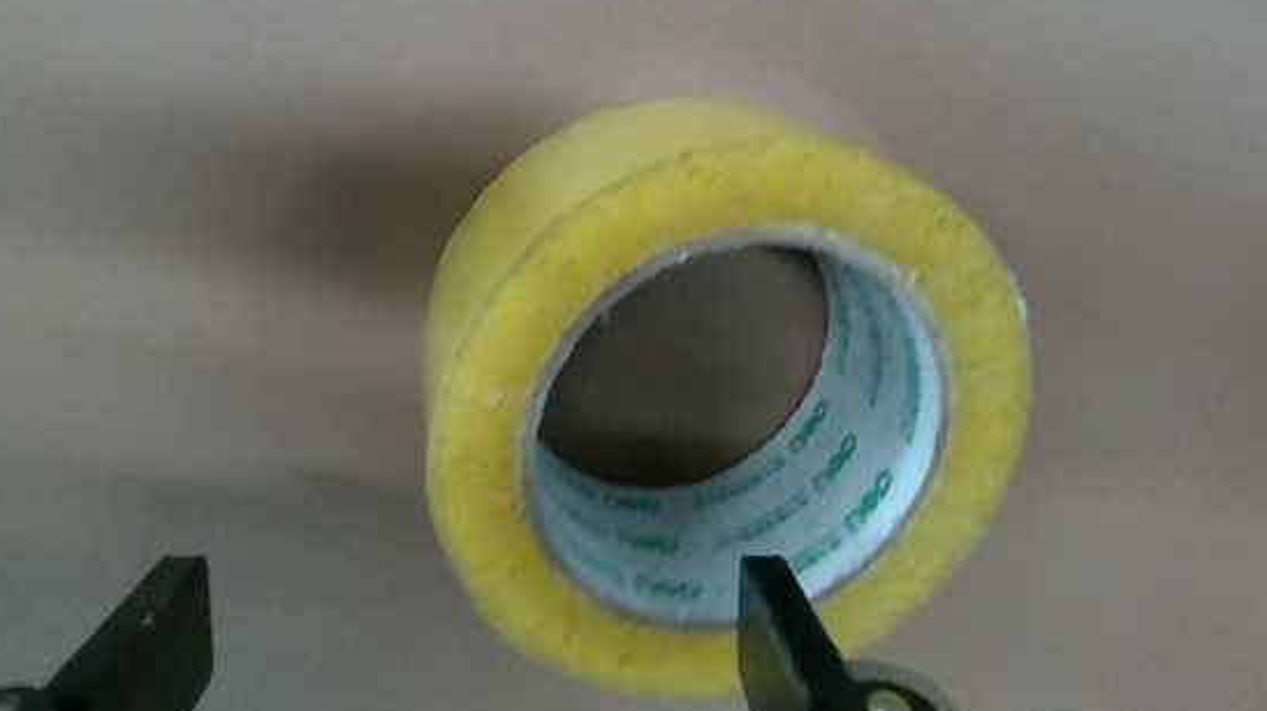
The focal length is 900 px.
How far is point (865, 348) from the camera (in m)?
0.186
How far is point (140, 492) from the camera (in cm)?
18.9
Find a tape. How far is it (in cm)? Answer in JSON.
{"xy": [605, 580], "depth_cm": 16.4}
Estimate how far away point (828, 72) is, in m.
0.187
